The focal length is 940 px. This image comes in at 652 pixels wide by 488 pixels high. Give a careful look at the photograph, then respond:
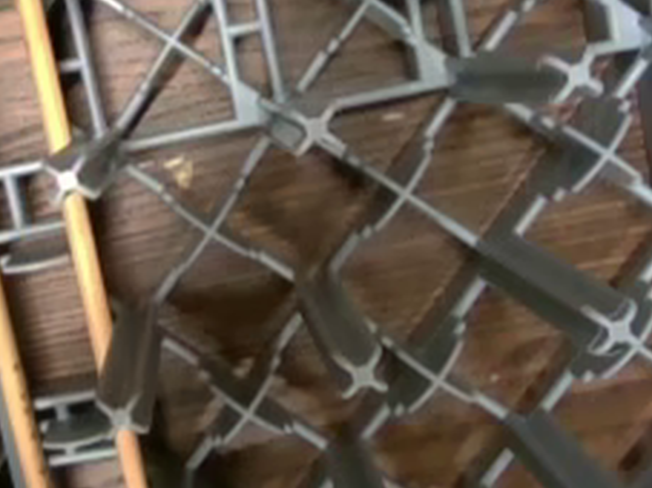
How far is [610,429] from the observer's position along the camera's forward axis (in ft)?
1.025

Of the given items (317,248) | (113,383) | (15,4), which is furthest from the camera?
(317,248)

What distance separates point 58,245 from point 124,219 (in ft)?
0.071

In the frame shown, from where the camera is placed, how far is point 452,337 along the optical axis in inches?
11.08

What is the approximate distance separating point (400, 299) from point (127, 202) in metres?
0.088

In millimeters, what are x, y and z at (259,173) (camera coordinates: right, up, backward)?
(-21, 21, -282)

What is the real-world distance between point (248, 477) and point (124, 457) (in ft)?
0.159

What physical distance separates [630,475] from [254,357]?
118 millimetres

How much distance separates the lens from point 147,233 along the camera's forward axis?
0.279 meters

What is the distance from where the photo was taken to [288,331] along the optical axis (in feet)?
0.933

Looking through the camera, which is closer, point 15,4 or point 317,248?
point 15,4

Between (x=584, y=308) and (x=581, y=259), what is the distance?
0.089m

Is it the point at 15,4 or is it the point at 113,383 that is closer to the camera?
the point at 113,383

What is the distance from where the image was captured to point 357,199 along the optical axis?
28.9cm

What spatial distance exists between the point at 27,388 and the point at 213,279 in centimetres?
6.8

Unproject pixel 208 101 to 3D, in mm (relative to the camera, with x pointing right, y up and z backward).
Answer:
(-35, 42, -273)

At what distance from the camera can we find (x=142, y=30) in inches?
10.50

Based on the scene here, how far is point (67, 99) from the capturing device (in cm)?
26.6

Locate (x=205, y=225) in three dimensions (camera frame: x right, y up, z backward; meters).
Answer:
(-0.036, 0.005, -0.274)

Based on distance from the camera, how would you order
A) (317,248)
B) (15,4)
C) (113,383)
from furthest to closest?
(317,248), (15,4), (113,383)

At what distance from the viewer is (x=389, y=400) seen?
0.288 meters

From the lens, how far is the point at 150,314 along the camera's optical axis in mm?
274
